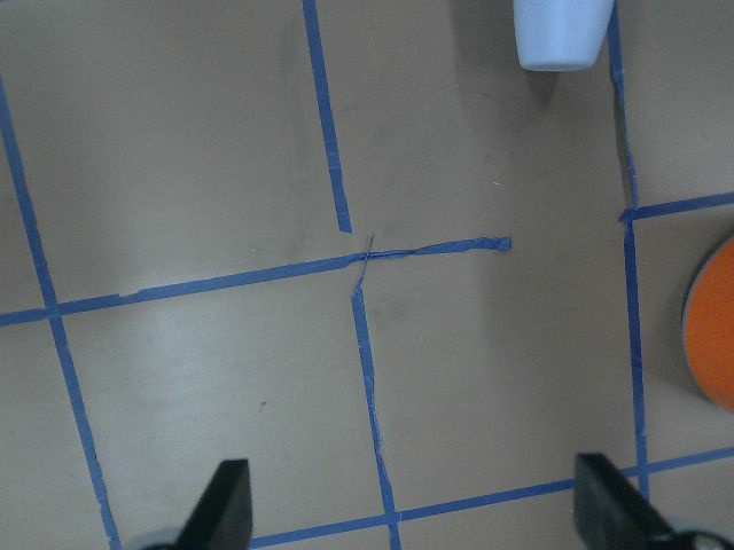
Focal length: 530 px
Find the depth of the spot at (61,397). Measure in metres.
0.443 metres
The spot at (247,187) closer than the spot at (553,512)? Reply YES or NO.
YES
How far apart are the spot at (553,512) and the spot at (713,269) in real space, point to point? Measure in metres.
0.263 metres
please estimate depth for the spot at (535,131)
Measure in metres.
0.434 metres
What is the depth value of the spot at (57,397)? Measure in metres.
0.443 metres
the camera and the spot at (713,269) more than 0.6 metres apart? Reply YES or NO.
NO
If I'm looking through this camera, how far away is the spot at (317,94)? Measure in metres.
0.416 metres
